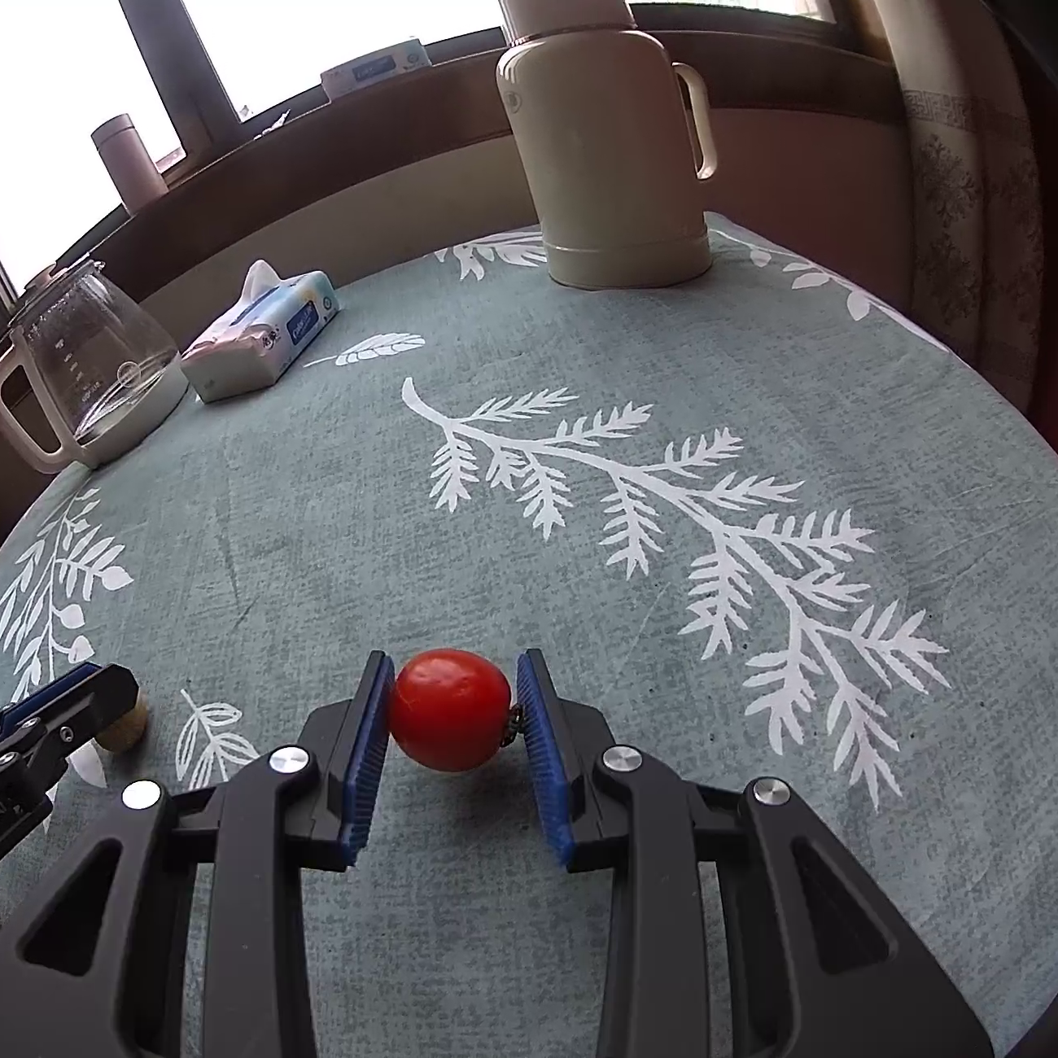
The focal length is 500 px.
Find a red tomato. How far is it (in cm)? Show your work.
Pixel: (448, 710)
Opposite edges: (393, 696), (506, 724)
Apparent size = sqrt((506 - 393)**2 + (724 - 696)**2) = 116 px
Real size ~ 2.6 cm
Distance from the camera = focal length * real size / apparent size = 500 * 2.6 / 116 = 11.2 cm
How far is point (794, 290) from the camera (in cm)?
22.1
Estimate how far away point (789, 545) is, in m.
0.129
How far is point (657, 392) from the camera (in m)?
0.198
